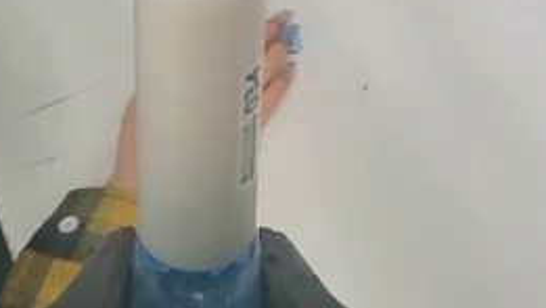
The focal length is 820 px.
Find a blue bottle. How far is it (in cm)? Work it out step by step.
Pixel: (199, 269)
Endpoints: (138, 190), (255, 192)
Span in pixels = √((255 - 138)² + (192 - 190)²) = 117 px
Actual span ≈ 1.6 cm
Distance = focal length · actual span / span in pixels = 820 · 1.6 / 117 = 11.2 cm
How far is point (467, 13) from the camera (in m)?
0.606
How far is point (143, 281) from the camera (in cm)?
11.8
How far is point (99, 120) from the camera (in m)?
0.583
